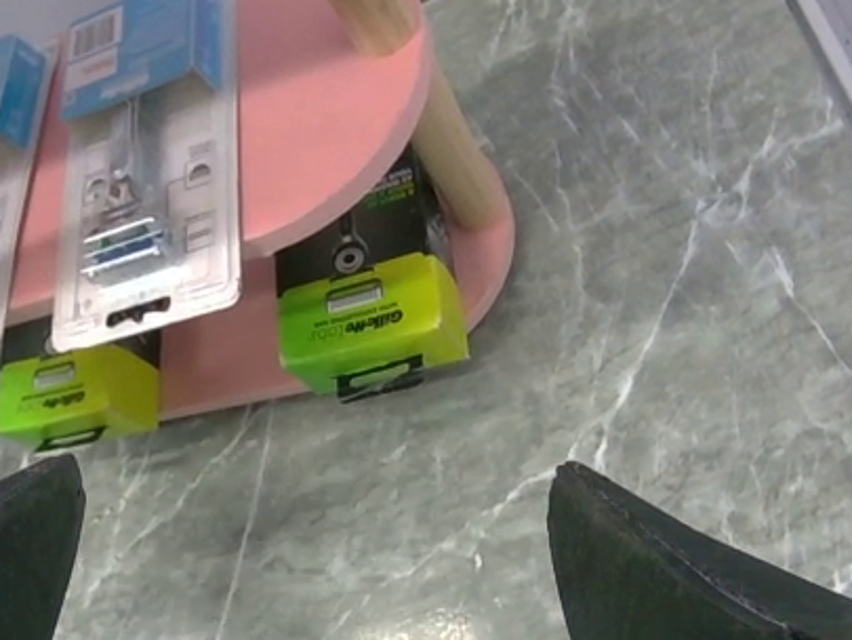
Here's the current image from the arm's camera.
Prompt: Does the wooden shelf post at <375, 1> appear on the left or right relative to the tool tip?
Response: right

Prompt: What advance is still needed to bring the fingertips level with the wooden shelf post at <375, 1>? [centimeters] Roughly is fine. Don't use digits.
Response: twenty-six centimetres

